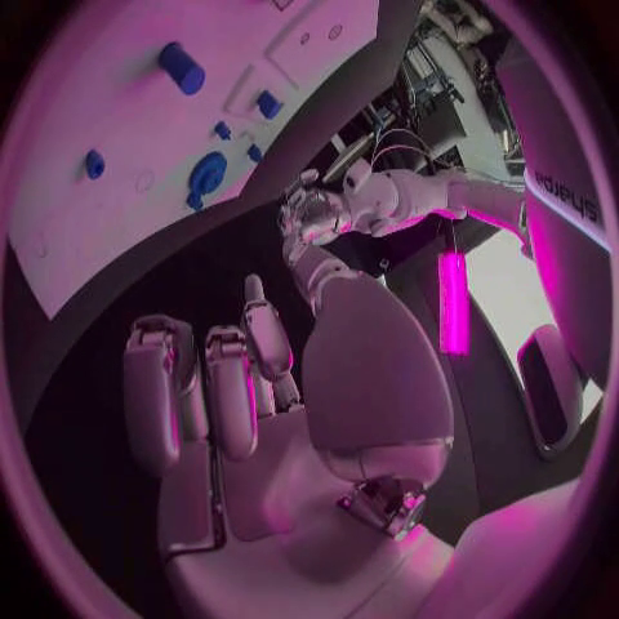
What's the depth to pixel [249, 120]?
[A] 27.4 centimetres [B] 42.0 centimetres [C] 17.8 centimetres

[C]

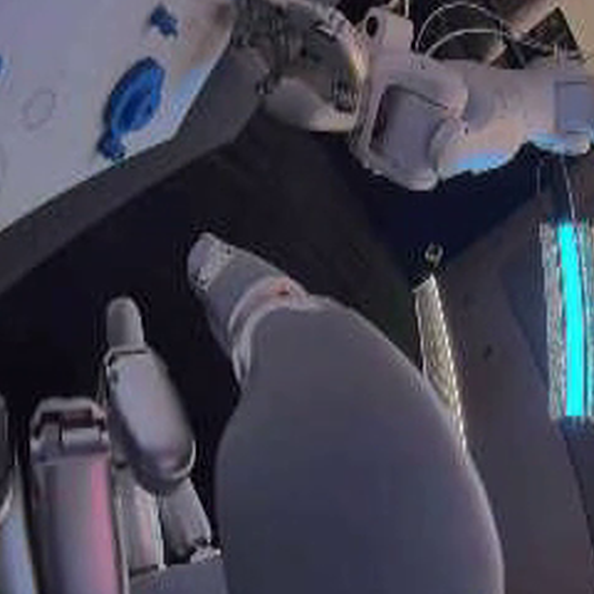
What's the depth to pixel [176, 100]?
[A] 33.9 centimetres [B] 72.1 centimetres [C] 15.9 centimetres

[A]

